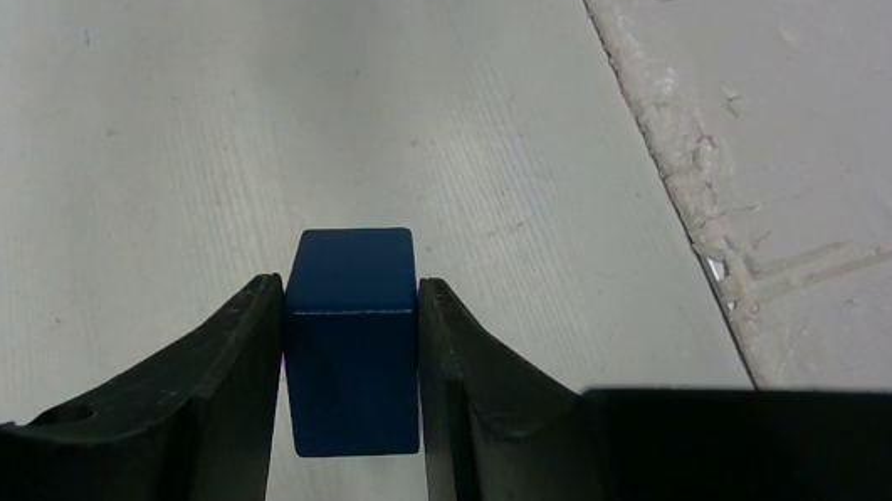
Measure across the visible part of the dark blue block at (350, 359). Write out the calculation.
Physical size ≈ 5.6 cm
Edges: (349, 229), (352, 456)
Size in the image = √((352 - 349)² + (456 - 229)²) = 227 px
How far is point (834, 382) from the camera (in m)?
0.290
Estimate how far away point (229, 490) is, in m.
0.100
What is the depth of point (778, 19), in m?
0.348
